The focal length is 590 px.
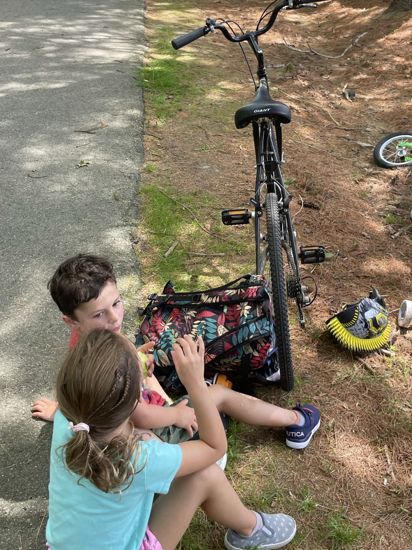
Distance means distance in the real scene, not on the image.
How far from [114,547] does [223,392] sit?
86 centimetres

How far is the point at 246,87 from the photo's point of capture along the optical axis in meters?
6.81

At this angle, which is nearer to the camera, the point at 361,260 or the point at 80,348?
the point at 80,348

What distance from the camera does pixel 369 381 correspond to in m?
3.05

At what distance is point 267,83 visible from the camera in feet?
9.90

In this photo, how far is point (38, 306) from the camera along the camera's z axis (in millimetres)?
3421

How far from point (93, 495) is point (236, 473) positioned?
951mm

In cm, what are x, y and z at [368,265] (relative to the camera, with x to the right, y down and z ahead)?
(109, -7, 399)

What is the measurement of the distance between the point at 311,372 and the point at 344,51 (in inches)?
254

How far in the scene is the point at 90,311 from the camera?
237 cm

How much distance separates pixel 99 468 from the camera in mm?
1699

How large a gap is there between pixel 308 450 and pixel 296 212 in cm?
221

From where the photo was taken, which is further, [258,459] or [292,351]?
[292,351]

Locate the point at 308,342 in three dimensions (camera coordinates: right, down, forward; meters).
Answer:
(0.56, 0.37, 3.30)

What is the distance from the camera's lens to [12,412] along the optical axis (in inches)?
109

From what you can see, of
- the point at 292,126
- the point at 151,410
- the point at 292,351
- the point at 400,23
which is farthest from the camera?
the point at 400,23

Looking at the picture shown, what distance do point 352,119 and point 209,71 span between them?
6.73 feet

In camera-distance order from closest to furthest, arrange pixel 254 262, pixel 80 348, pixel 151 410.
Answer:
pixel 80 348 < pixel 151 410 < pixel 254 262

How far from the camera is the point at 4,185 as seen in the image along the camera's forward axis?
461cm

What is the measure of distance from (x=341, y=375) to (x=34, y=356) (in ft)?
5.16

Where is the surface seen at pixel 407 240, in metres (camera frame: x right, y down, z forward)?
(1.45, -0.25, 4.25)

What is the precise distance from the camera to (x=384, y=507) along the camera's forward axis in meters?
2.47

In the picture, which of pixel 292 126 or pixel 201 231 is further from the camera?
pixel 292 126
